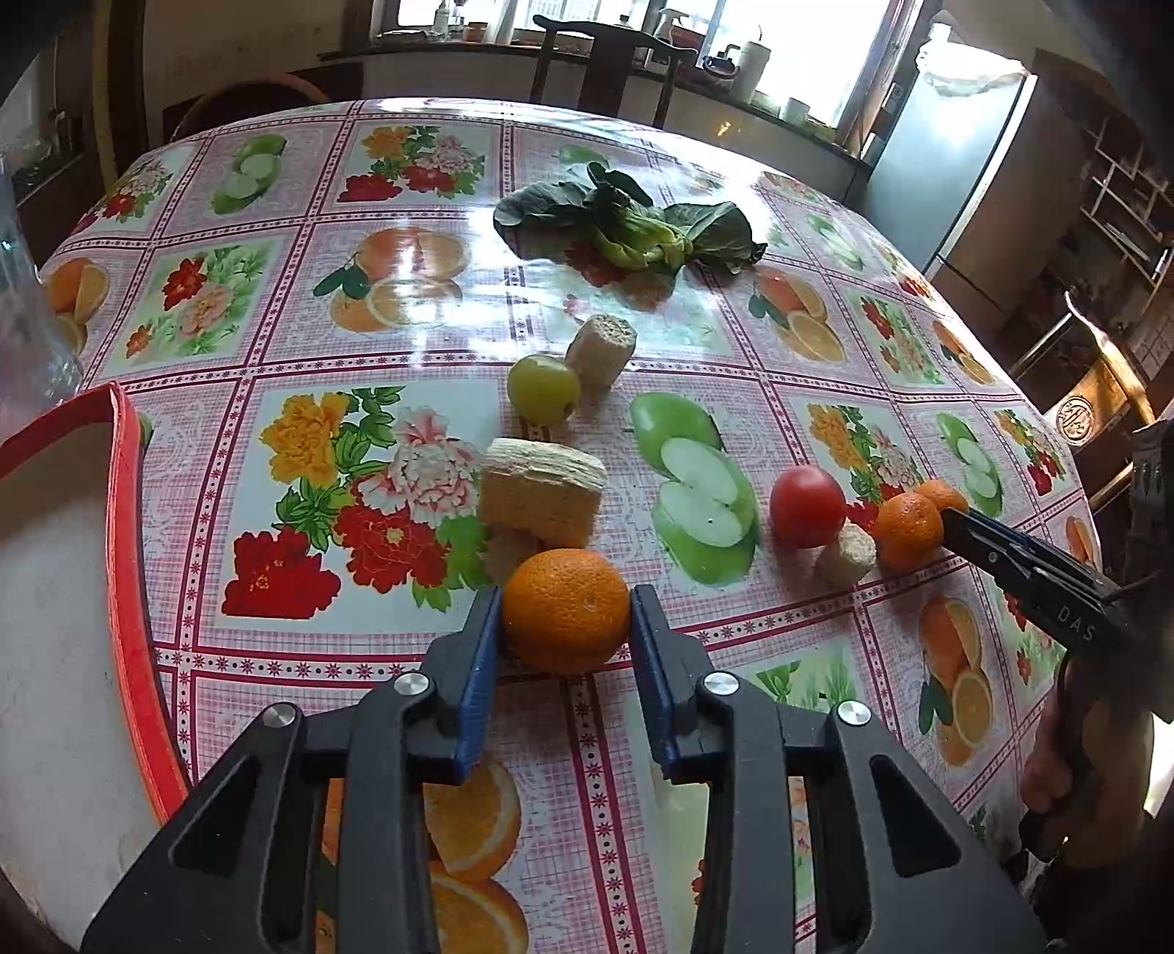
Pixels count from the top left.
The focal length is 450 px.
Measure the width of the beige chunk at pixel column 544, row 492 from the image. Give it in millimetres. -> 35 mm
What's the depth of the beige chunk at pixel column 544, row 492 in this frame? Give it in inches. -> 5.1 in
